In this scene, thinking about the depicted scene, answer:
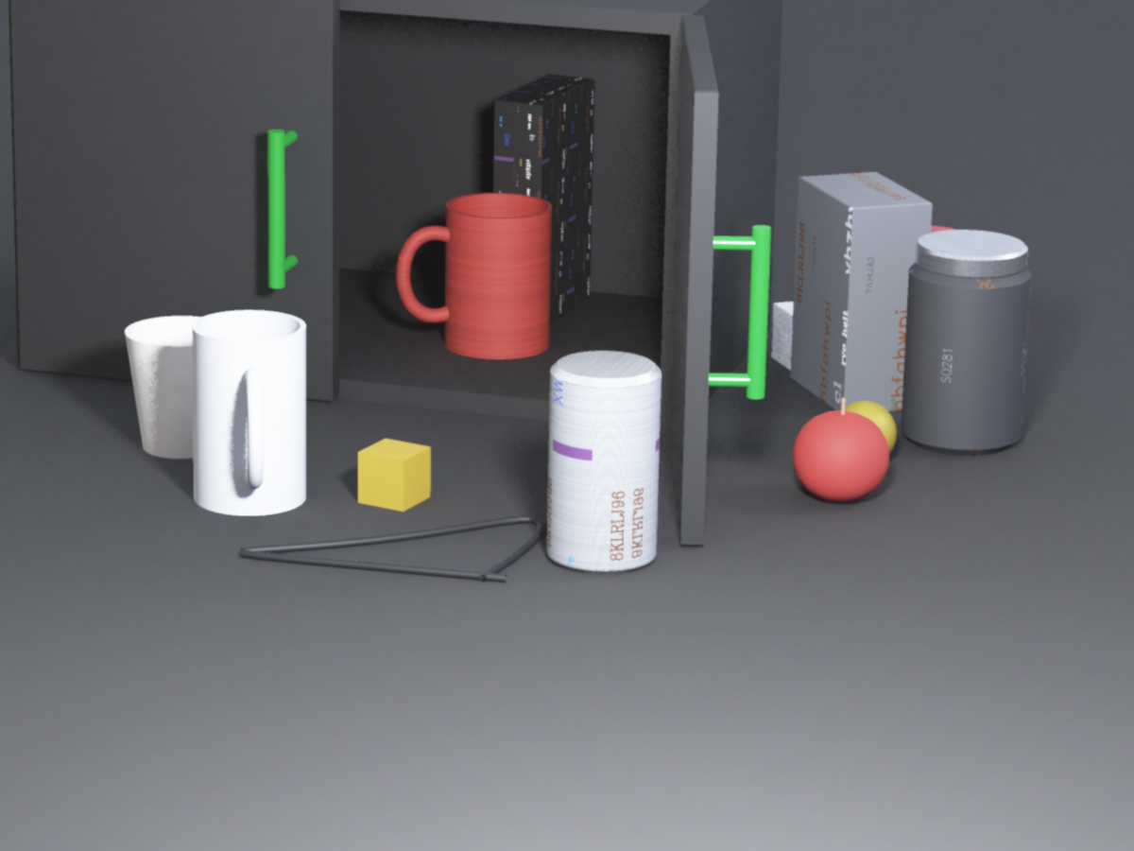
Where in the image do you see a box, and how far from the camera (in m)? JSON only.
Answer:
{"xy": [853, 286], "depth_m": 2.461}

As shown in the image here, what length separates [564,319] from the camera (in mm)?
2653

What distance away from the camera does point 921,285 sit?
7.833 feet

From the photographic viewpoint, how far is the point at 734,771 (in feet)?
6.215

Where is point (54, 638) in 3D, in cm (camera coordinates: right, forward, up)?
(-28.9, 205.6, -12.0)

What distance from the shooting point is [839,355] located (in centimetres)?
248.5

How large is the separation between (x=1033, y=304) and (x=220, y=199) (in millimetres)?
663

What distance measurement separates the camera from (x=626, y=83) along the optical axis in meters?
2.673

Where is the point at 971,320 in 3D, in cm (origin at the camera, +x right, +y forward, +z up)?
(26.3, 237.6, 6.9)

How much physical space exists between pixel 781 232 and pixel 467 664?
100.3 cm

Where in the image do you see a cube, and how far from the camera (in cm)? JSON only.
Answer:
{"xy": [394, 475], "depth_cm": 227.5}

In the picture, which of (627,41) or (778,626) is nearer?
(778,626)

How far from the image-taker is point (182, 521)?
7.389 feet

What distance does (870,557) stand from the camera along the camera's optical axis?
2.215 meters

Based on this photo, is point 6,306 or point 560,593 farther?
point 6,306

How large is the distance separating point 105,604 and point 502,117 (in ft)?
2.017

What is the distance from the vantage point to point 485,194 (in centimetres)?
258.8

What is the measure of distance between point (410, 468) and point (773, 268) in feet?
2.135
